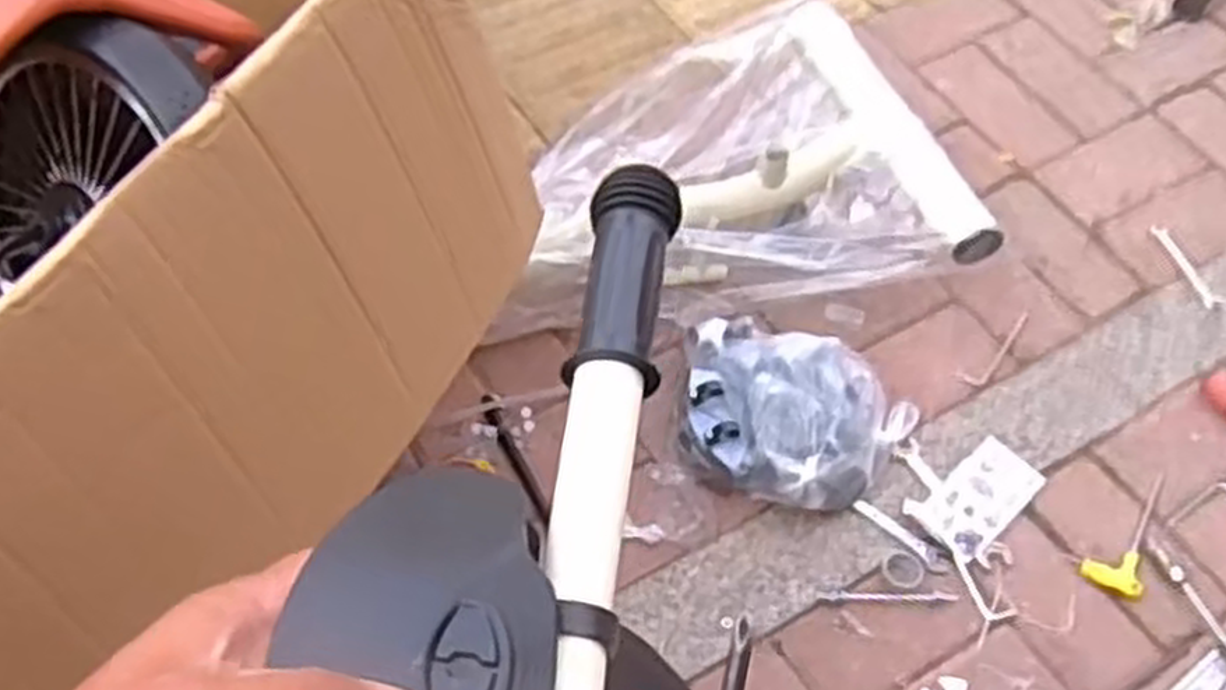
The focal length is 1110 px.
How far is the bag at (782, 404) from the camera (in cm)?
107.7
